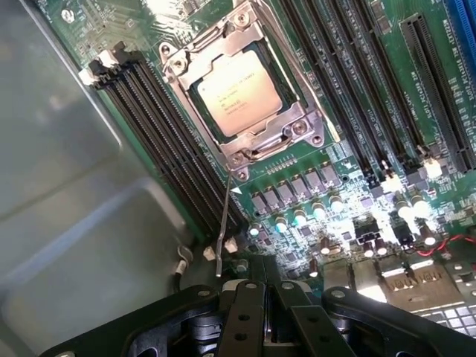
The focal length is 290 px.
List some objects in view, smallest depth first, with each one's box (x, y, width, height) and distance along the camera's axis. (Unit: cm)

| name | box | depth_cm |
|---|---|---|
| black expansion slot | [400, 14, 76, 159] | 14.2 |
| black RAM slot | [348, 0, 81, 159] | 14.9 |
| black expansion slot | [324, 0, 97, 173] | 15.1 |
| black expansion slot | [302, 1, 91, 174] | 15.5 |
| black expansion slot | [280, 0, 101, 190] | 16.1 |
| green motherboard | [36, 0, 440, 279] | 17.3 |
| metal CPU socket | [198, 51, 85, 86] | 17.4 |
| metal lever | [248, 138, 45, 24] | 18.4 |
| black expansion slot | [89, 43, 157, 196] | 19.6 |

